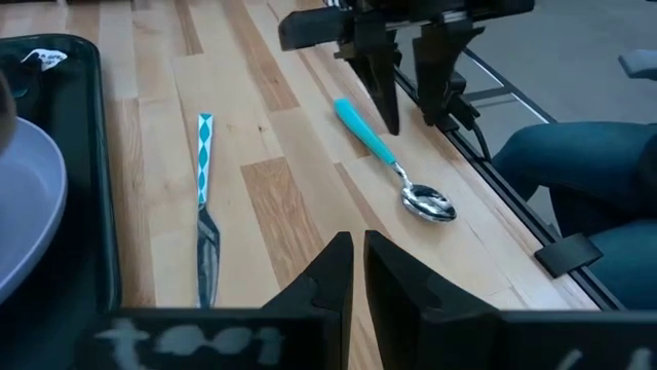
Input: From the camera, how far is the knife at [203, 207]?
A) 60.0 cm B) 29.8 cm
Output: B
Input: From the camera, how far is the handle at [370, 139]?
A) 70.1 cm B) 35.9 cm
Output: B
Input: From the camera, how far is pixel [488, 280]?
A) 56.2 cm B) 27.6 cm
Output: B
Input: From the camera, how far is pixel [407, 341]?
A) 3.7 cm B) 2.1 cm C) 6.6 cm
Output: C
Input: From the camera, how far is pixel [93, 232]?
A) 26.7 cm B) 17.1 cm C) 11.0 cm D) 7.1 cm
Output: A
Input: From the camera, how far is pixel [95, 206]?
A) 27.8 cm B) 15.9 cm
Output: A
